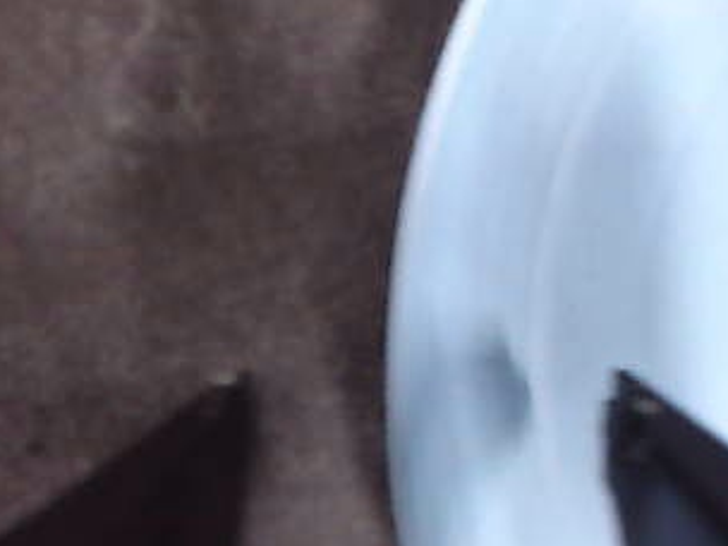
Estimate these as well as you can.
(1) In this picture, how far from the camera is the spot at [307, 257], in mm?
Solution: 144 millimetres.
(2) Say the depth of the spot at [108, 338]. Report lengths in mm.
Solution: 139 millimetres.
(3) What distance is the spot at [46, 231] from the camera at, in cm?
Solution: 13.8 centimetres.
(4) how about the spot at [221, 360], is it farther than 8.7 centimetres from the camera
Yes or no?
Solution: Yes.
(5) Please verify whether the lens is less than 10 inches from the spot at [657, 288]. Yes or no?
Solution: Yes.
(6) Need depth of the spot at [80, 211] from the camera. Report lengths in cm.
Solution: 13.8 centimetres.
